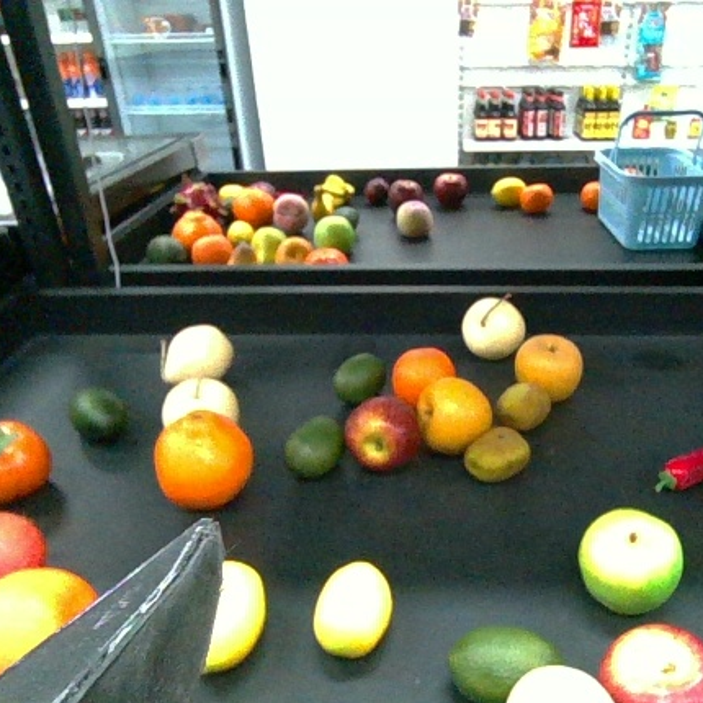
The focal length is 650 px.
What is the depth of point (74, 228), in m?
0.975
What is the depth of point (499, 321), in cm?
92.7
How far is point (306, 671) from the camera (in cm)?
50.9
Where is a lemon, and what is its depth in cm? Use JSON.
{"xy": [241, 613], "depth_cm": 49.6}
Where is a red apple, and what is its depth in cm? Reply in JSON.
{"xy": [662, 677], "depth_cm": 42.5}
